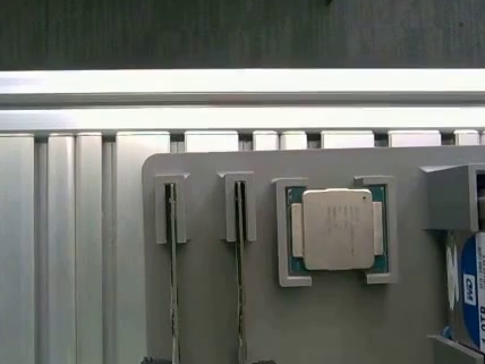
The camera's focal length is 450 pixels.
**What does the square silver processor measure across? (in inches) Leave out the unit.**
1.5

